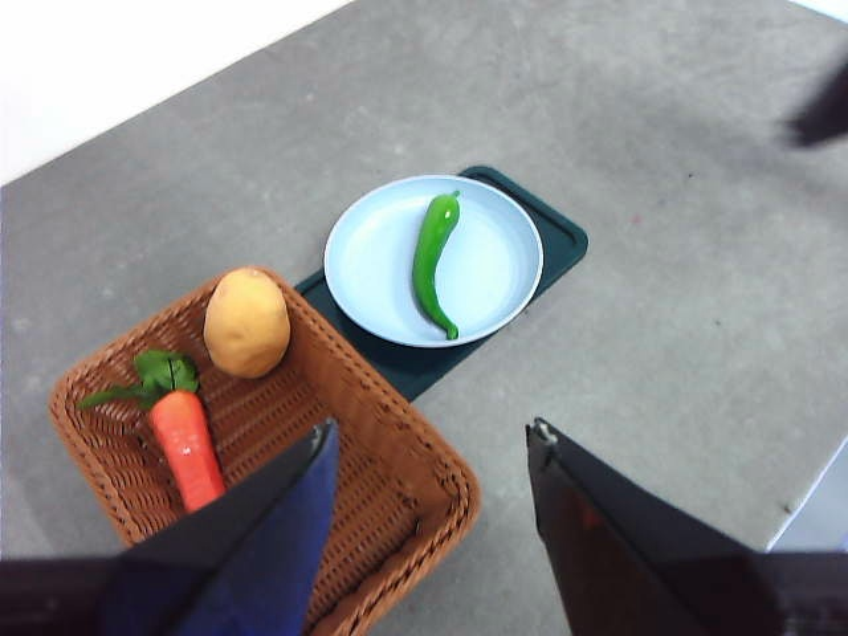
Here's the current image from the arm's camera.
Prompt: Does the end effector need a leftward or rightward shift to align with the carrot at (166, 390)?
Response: left

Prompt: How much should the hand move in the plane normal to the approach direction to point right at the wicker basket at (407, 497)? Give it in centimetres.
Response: left 2.0, down 20.9

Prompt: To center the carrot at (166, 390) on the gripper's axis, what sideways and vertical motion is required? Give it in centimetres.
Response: left 20.7, down 14.3

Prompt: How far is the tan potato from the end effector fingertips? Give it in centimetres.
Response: 35.0

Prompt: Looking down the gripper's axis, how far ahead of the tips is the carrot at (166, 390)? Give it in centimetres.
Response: 30.3

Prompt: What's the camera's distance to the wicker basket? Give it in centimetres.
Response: 44.7

